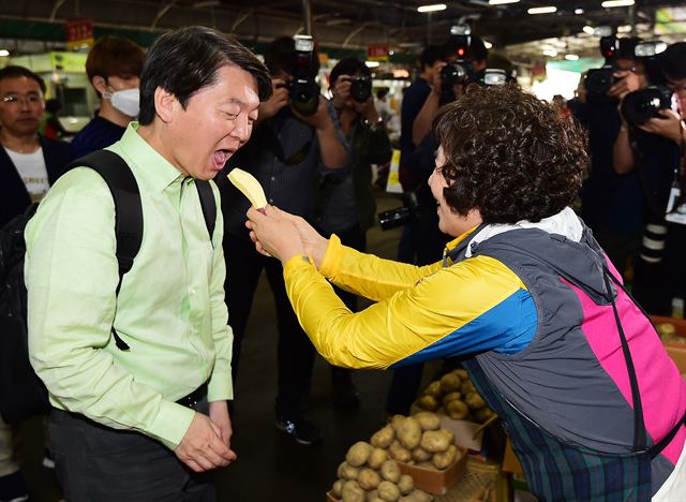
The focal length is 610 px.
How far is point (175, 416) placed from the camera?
1.23m

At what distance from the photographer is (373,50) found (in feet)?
49.0

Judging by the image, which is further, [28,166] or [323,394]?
[323,394]

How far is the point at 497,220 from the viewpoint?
49.0 inches

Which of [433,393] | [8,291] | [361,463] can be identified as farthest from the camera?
[433,393]

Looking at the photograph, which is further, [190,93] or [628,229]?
[628,229]

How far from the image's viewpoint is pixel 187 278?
1.36 meters

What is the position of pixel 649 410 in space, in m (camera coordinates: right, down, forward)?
(0.61, 0.32, 1.21)

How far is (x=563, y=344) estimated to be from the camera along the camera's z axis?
1.13m

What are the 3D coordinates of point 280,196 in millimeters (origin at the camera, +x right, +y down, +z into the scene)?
(-279, -241, 2721)

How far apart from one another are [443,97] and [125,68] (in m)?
1.50

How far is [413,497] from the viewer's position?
6.82ft

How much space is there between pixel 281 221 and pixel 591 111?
7.78 feet

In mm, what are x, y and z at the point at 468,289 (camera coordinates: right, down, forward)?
(227, 69, 1100)

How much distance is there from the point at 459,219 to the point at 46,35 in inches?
450

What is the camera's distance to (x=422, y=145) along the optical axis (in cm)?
272

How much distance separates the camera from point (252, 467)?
2.84 m

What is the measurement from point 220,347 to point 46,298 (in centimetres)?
55

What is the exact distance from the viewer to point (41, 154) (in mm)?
2857

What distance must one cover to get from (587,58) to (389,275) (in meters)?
26.1

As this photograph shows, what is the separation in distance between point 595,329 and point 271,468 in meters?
2.04

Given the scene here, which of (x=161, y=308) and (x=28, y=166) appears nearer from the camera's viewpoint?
(x=161, y=308)

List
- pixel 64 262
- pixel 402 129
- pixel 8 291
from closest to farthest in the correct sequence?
pixel 64 262 → pixel 8 291 → pixel 402 129
